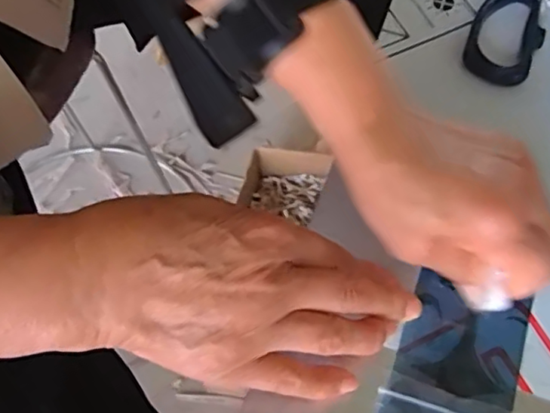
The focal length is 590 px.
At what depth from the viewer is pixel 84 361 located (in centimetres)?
32.4

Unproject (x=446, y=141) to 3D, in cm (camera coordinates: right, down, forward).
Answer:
(8.2, -3.0, 27.9)

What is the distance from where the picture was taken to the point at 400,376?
0.290 metres

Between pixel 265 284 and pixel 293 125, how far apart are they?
664 millimetres

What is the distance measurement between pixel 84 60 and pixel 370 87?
26.2cm

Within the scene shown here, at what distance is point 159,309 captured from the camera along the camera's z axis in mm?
246

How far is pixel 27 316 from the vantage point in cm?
23.0

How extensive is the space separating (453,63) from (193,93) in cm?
16.8

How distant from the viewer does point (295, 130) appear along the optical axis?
0.896 meters

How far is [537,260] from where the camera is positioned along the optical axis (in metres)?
0.265

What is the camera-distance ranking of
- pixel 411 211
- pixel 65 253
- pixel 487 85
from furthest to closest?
1. pixel 487 85
2. pixel 411 211
3. pixel 65 253

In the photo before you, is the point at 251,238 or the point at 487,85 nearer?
the point at 251,238

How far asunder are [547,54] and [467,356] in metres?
0.203

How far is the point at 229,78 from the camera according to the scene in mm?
302

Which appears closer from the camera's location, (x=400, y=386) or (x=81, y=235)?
(x=81, y=235)

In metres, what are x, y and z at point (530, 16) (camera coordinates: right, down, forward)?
(0.163, -0.121, 0.376)

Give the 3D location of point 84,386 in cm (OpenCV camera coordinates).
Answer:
(-10.0, 9.5, 31.4)

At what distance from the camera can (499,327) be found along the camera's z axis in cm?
29.8

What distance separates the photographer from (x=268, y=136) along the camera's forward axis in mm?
912

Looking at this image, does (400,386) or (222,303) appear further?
(400,386)

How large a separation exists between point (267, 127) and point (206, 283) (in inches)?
26.69

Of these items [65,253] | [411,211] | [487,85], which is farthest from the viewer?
[487,85]

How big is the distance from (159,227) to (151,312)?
0.035 metres
